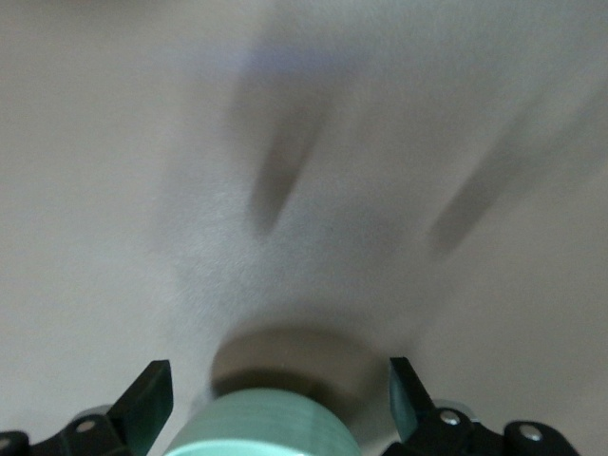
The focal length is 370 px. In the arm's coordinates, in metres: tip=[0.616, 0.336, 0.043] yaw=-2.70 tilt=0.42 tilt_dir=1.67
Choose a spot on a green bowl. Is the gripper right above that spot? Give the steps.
Green bowl: pixel (258, 422)
Where the gripper would land: (298, 297)
Gap right in the image ≈ -0.017 m
Gap up in the image ≈ -0.057 m
Image right, in the arm's axes = (cos(yaw), sin(yaw)) = (cos(-2.70), sin(-2.70)) = (-0.904, -0.427)
Image up, in the arm's axes = (-sin(yaw), cos(yaw)) = (0.427, -0.904)
Move = gap right · image right + gap up · image up = -0.017 · (-0.904, -0.427) + (-0.057) · (0.427, -0.904) = (-0.009, 0.059) m
Goal = tip + move = (0.616, 0.336) + (-0.009, 0.059) = (0.607, 0.395) m
Length of the move = √((-0.009)² + 0.059²) = 0.060 m
Lined up (within 0.02 m)? 0.060 ≥ 0.02, so no
